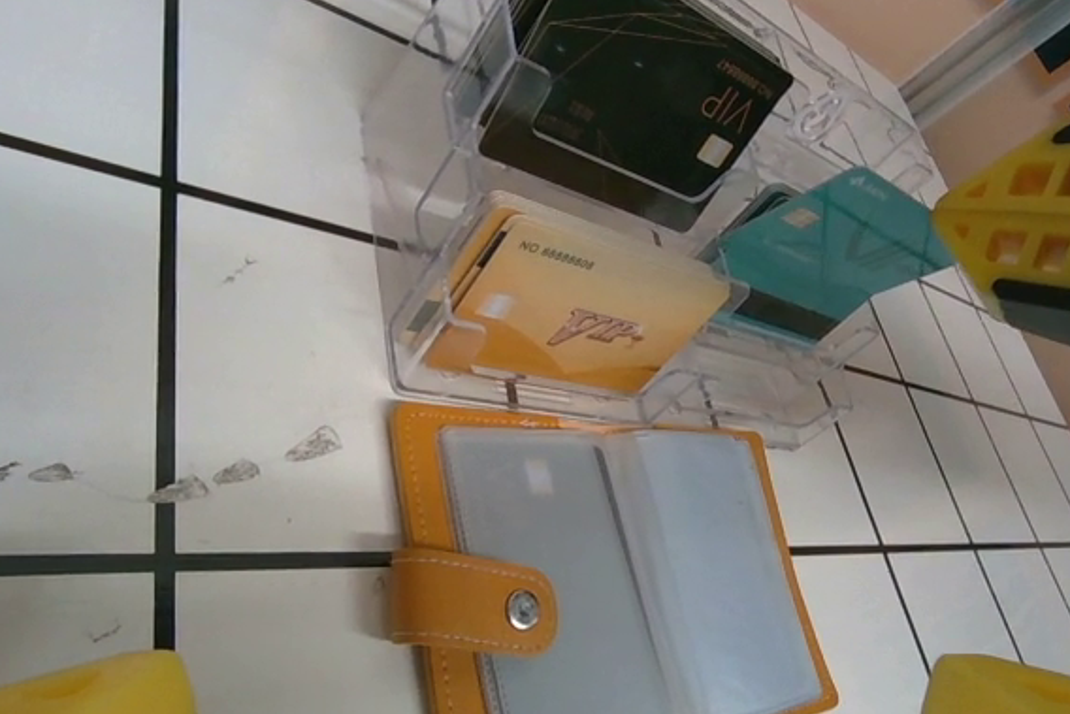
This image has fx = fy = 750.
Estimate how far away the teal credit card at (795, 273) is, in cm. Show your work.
Real size ≈ 7.6 cm
Endpoints: (716, 318), (919, 203)
Size in the image = √((919 - 716)² + (318 - 203)²) = 233 px
Distance = focal length × real size / size in the image = 750 × 7.6 / 233 = 24.5 cm
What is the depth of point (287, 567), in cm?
16.7
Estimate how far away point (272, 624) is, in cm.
16.0
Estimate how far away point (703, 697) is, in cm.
21.4
